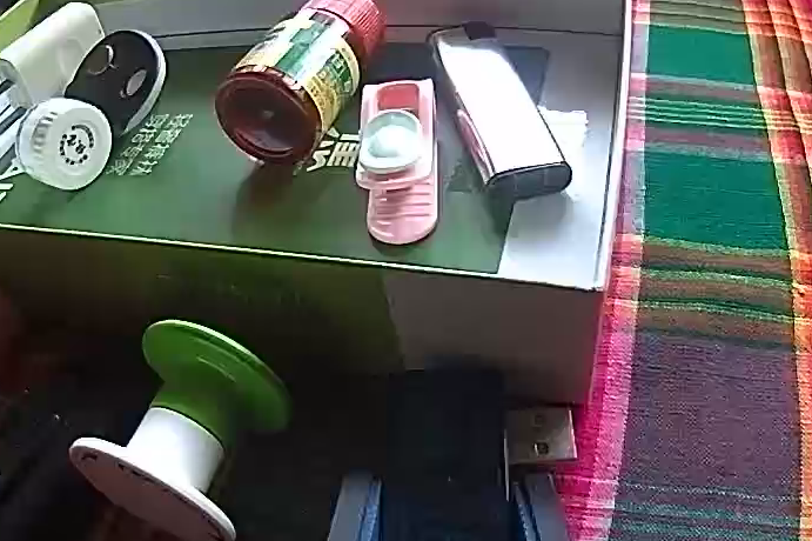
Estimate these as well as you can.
**Relative position in the image: is the blue USB meter right or left of the box at [139, 261]?
[A] left
[B] right**
[B] right

**Is the pink clip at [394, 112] more than 3 centimetres wide?
[A] No
[B] Yes**
[A] No

**If the pink clip stays put, which way does the box at [139, 261] go to reach it, right or left?
[A] right
[B] left**
[A] right

**If someone slid the box at [139, 261] over to the pink clip, would it travel up or down in the frame?
[A] up
[B] down**
[A] up

